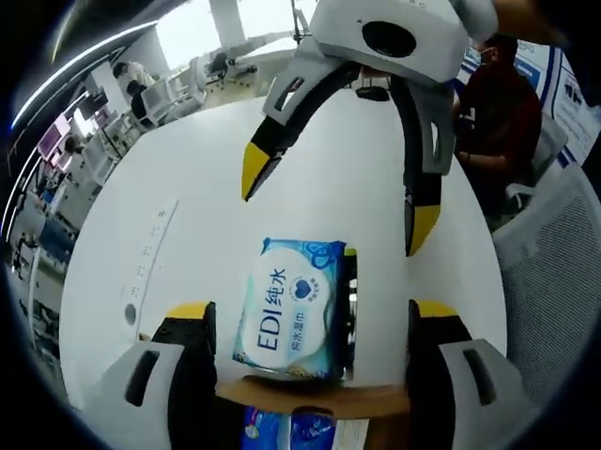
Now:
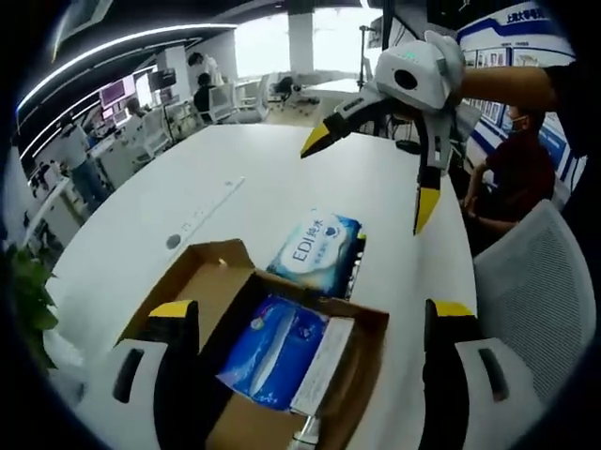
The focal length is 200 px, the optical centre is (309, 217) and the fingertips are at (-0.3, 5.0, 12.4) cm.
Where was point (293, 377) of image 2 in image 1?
out of view
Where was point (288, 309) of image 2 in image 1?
[281, 417]
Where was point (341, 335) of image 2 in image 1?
[357, 432]
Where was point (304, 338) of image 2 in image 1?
[313, 439]
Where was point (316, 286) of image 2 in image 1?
[306, 372]
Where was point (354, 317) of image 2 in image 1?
[367, 418]
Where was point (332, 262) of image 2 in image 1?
[320, 342]
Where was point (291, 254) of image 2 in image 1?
[255, 339]
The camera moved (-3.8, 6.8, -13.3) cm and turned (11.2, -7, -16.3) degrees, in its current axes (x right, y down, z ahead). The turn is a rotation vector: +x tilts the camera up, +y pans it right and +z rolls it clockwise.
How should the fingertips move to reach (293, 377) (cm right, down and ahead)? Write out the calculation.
Match in image 1: out of view, so can't triangulate
Estimated depth ≈ 15.0 cm
Right of the camera ≈ -1.6 cm
Down from the camera ≈ 16.0 cm
From the fingertips = (right, down, depth) − fingertips = (-1.6, 16.0, 15.0) − (-0.3, 5.0, 12.4) = (-1.3, 11.0, 2.6) cm
If I closed now, would that point be between the fingertips? no
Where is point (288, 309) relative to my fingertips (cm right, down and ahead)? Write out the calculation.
Match in image 1: (281, 417)
Lens distortion: too large to triangulate
Estimated depth ≈ 20.4 cm
Right of the camera ≈ -2.3 cm
Down from the camera ≈ 10.3 cm
From the fingertips = (right, down, depth) − fingertips = (-2.3, 10.3, 20.4) − (-0.3, 5.0, 12.4) = (-2.0, 5.3, 8.0) cm
If I closed now, would that point be between the fingertips? no
